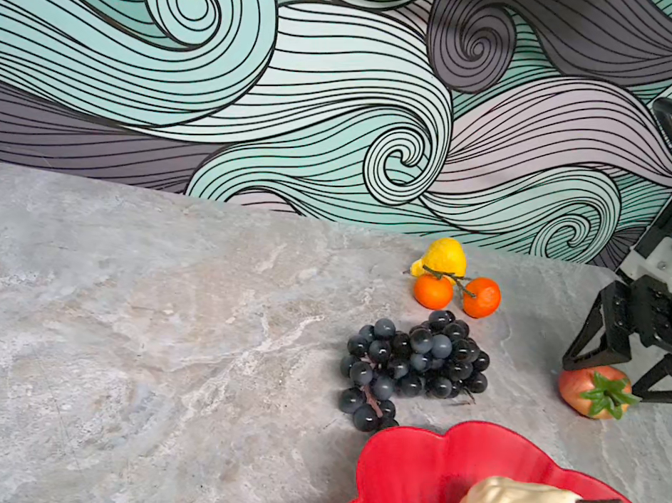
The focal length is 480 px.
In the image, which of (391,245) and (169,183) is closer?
(169,183)

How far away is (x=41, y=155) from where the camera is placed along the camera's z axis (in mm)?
542

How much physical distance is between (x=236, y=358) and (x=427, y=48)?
0.430m

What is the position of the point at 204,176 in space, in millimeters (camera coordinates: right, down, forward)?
(-167, -84, 612)

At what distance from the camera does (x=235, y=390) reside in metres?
0.358

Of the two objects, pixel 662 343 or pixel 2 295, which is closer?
pixel 2 295

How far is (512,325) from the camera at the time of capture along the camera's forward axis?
23.08 inches

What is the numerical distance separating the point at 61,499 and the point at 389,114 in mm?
542

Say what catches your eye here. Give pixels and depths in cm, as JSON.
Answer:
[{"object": "small red fruit", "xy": [591, 394], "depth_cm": 45.7}]

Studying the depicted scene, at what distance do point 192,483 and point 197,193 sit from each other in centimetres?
40.1

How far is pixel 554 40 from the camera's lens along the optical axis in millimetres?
655

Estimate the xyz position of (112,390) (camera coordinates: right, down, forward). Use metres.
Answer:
(-0.159, 0.093, 0.320)

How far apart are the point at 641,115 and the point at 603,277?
8.82 inches

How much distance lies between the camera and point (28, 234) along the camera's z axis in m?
0.429

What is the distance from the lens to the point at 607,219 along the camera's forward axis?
0.826 metres

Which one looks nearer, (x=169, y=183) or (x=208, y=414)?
(x=208, y=414)

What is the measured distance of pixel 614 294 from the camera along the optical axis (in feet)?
1.447

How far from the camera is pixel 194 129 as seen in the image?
0.584 m
